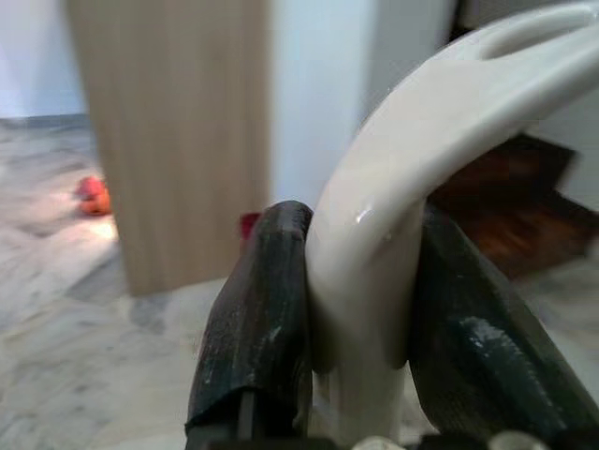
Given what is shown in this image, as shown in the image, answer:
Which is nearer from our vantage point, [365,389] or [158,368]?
[365,389]

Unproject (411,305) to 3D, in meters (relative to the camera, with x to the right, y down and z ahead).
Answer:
(0.020, 0.015, 0.066)

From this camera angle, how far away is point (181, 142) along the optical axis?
97.2 centimetres

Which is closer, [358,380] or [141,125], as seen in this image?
[358,380]

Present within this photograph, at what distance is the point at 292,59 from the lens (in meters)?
0.876

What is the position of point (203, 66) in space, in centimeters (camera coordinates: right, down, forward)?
(-22.4, -36.7, 90.4)

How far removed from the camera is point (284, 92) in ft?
3.078

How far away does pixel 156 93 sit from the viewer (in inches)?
35.43

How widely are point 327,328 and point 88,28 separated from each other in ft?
3.246

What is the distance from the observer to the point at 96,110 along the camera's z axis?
882 mm

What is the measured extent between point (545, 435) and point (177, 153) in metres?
1.008

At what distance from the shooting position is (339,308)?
63 mm

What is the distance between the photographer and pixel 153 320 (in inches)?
43.17

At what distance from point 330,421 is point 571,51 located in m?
0.085

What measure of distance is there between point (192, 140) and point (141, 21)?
28.1 cm

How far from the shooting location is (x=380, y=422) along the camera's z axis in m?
0.084

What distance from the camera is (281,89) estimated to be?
955mm

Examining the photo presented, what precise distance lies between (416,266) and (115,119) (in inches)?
38.66

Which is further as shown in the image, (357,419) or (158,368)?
(158,368)

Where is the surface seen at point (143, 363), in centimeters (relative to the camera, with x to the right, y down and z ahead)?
(-39.2, 36.4, 96.7)

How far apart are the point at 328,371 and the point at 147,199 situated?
103.1 cm
